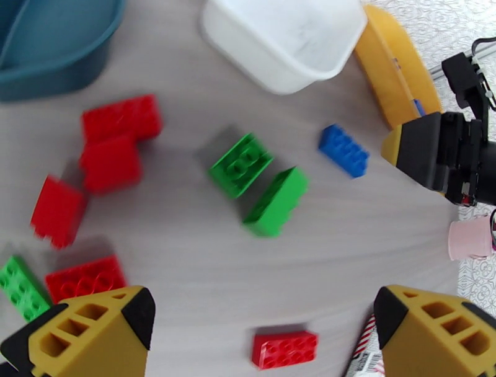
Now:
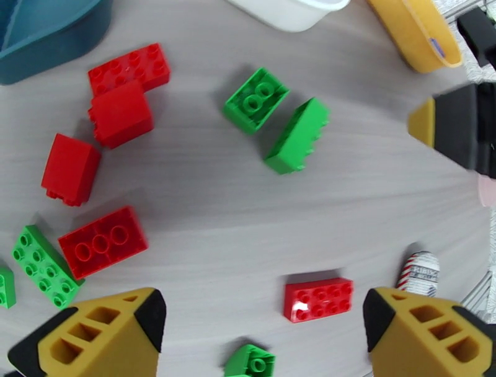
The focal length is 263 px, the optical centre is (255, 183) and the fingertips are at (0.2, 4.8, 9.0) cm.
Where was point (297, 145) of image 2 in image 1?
[277, 212]
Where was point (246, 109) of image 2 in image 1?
[231, 173]
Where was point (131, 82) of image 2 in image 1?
[124, 133]
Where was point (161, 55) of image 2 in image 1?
[154, 108]
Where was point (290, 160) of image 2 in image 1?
[269, 226]
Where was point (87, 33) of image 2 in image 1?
[84, 71]
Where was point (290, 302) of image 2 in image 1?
[258, 351]
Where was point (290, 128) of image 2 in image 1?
[271, 195]
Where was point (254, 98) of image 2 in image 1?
[239, 162]
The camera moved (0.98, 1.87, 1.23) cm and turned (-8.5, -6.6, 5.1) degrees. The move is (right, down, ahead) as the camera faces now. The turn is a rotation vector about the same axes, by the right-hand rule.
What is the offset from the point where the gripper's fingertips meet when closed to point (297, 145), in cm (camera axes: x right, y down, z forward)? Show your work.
In image 1: (277, 212)
Lens distortion: small
Without the rotation = (277, 212) rotated by (8.5, 6.6, -5.1) degrees = (309, 170)
Shift in y = 170 - 145 = 25 px
Pixels from centre = 170 - 183 = -13 px
Depth = (focal length * move down - pixels from centre * move ahead) / shift = (263 * 1.87 - (-13) * 1.23) / 25 = (491.81 - (-15.99)) / 25 = 507.8 / 25 = 20.3 cm
Right of the camera = (x - centre x) * depth / focal length = (297 - 255) * 20.3 / 263 = 3.2 cm
Down from the camera = (y - centre y) * depth / focal length = (145 - 183) * 20.3 / 263 = -2.9 cm
Offset = (right, down, depth) - fingertips = (3.2, -2.9, 20.3) - (0.2, 4.8, 9.0) = (3.0, -7.7, 11.3) cm
Would closing now pinch that exact spot? no
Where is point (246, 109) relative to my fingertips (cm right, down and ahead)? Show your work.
In image 1: (231, 173)
Lens distortion: small, but the point shifts too little to triangulate reliably
Depth by eye: about 19.5 cm
Right of the camera = (x - centre x) * depth / focal length = (246 - 255) * 19.5 / 263 = -0.7 cm
Down from the camera = (y - centre y) * depth / focal length = (109 - 183) * 19.5 / 263 = -5.5 cm
Offset = (right, down, depth) - fingertips = (-0.7, -5.5, 19.5) - (0.2, 4.8, 9.0) = (-0.9, -10.3, 10.5) cm
Would closing now pinch that exact spot? no
